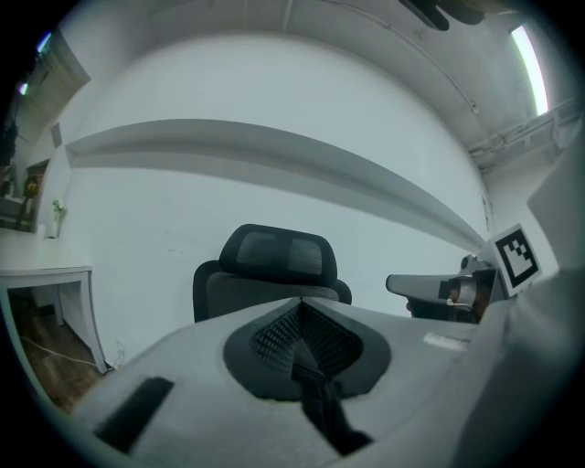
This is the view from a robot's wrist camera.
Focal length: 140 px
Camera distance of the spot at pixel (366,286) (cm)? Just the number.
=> 55.8
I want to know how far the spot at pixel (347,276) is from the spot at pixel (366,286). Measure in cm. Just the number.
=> 11.9
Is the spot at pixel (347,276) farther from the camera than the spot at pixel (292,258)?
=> yes
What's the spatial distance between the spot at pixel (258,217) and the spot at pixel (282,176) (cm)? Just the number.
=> 19.8
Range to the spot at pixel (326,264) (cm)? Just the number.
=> 41.5
